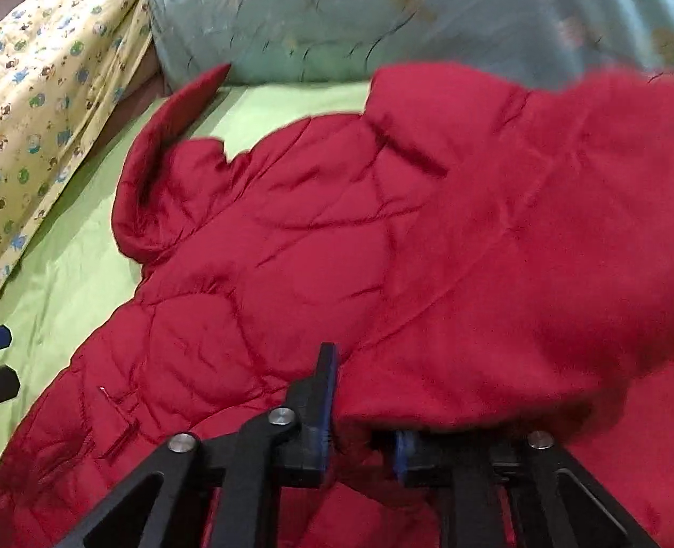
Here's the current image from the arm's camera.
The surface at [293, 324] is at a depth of 18.7 cm.
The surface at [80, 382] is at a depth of 19.5 cm.
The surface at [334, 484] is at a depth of 13.4 cm.
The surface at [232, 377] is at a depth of 17.7 cm.
